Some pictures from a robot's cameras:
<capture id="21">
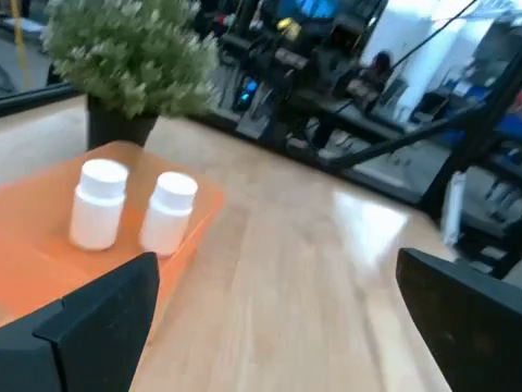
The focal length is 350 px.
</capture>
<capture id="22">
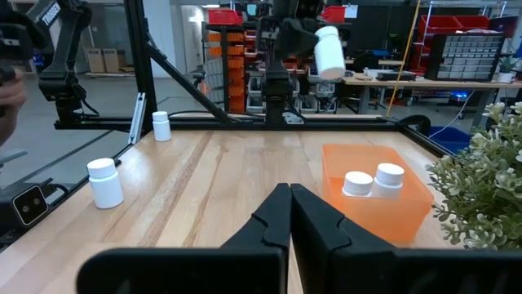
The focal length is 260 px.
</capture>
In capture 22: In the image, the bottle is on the left.
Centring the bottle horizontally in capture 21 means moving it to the right.
